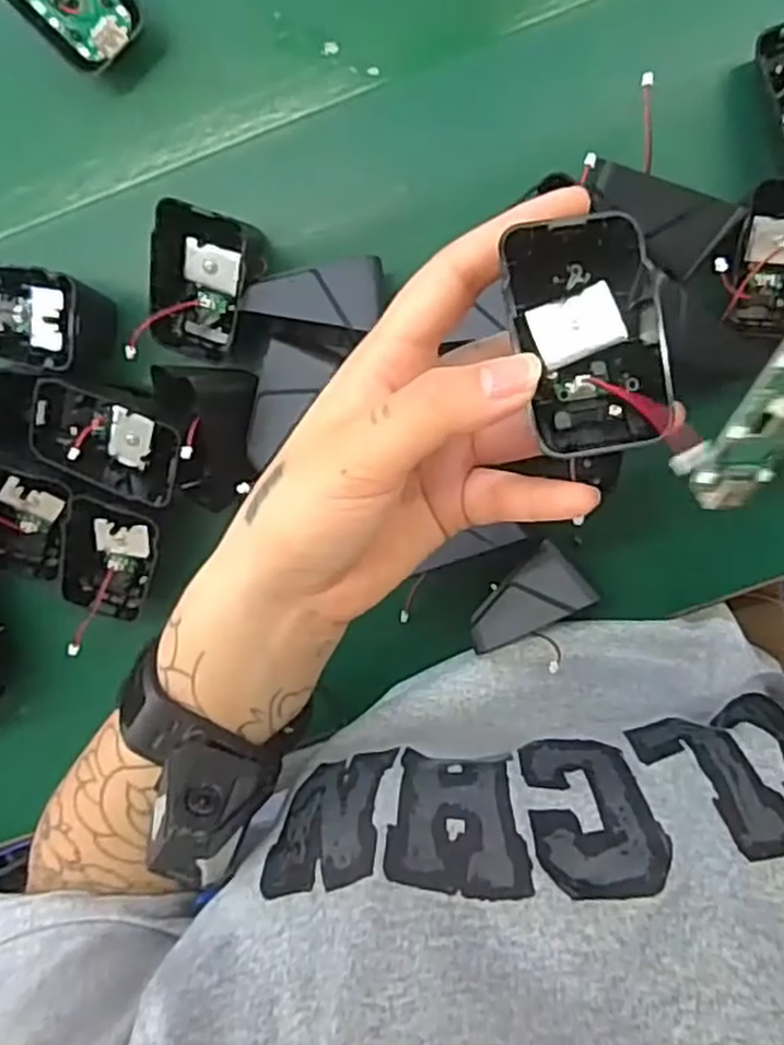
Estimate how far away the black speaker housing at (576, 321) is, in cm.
23.6
